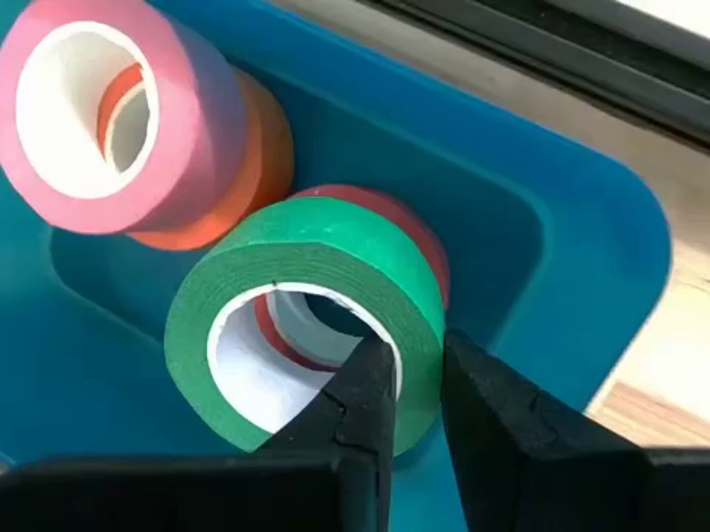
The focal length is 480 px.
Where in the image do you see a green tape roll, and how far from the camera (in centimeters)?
(309, 244), 9.8 centimeters

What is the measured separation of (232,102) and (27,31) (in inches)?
2.09

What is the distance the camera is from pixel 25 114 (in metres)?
0.126

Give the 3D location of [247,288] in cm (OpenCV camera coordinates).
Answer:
(-2.3, 0.5, 10.2)

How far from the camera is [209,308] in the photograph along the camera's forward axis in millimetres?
105

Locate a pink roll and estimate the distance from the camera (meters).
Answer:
[88, 104], 0.130 meters

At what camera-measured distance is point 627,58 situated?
11.9cm

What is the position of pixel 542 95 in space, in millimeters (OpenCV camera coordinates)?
(56, -51, 139)

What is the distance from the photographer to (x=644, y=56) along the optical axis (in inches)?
4.65

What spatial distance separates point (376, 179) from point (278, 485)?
0.129 m

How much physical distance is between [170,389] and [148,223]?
0.240 feet

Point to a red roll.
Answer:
[404, 222]

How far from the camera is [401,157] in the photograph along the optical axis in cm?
15.2

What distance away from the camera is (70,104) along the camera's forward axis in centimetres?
12.8

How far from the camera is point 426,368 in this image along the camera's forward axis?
0.326ft

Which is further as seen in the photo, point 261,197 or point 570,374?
point 261,197

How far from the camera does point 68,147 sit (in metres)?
0.129

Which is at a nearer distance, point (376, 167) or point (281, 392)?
point (281, 392)

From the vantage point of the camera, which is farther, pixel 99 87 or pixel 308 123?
pixel 308 123

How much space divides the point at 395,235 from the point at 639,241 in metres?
0.050
